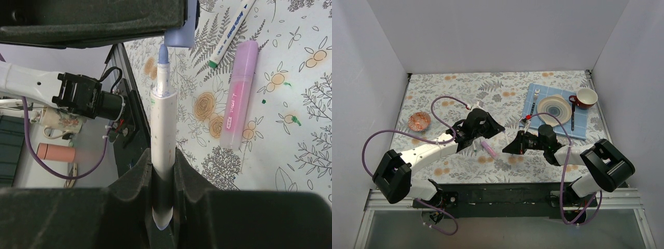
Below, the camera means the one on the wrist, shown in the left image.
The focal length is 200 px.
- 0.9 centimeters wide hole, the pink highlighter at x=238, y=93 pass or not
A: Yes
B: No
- B
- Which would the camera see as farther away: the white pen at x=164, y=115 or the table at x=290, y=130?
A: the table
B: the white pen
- A
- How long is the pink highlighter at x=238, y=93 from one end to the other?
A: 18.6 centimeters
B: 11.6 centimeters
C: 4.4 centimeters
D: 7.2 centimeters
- B
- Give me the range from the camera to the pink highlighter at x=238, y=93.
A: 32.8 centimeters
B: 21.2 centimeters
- B
